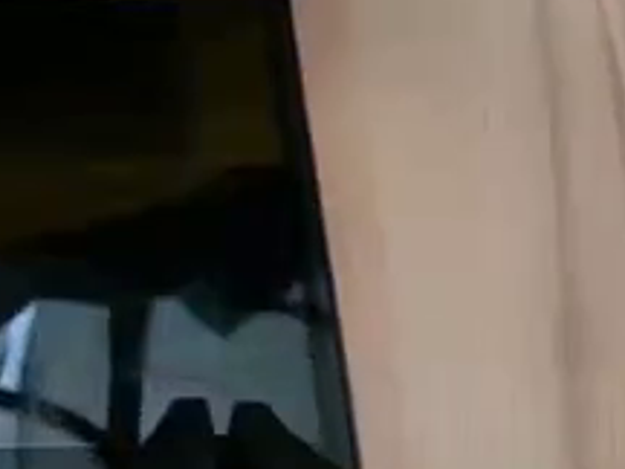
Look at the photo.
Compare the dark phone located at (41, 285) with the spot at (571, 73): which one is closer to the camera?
the dark phone located at (41, 285)
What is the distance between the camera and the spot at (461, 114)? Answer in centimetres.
13.1cm
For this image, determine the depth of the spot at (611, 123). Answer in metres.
0.140m
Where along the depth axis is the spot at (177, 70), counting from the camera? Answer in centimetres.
12.1cm
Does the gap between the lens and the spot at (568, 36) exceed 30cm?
no
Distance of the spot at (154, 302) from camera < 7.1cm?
no
